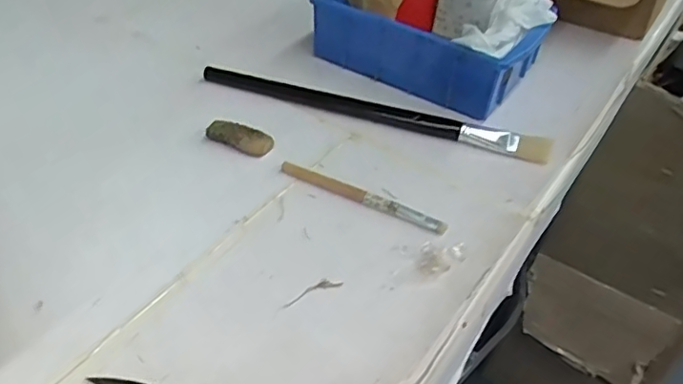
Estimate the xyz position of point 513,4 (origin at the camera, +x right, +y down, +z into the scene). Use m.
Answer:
(0.153, -0.167, 0.538)

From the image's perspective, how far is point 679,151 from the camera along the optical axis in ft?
2.334

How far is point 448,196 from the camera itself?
1.452ft

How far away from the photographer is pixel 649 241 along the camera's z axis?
81.8cm

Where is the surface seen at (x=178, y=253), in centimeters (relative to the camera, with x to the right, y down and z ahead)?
(-10.6, 4.0, 39.5)

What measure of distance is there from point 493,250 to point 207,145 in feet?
0.756

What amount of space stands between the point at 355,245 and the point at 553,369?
2.442 feet

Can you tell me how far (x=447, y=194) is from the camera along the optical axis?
0.444 m

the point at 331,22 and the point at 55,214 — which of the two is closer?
the point at 55,214

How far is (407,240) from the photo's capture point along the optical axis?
413 mm

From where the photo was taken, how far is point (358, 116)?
511 mm

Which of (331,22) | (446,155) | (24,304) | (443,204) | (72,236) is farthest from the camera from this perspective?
(331,22)

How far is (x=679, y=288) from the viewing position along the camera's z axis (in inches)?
33.58

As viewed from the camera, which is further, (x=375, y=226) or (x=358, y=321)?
(x=375, y=226)

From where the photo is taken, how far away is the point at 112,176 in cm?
43.6

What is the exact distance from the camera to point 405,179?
0.456 metres

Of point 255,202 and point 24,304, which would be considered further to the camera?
point 255,202

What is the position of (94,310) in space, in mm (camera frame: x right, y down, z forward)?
(-144, 70, 354)

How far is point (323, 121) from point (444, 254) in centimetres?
16.1

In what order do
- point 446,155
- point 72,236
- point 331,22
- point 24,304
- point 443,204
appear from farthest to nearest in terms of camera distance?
point 331,22 → point 446,155 → point 443,204 → point 72,236 → point 24,304

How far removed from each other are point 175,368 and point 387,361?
11.7 centimetres

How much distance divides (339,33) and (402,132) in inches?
4.73

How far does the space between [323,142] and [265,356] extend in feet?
0.641
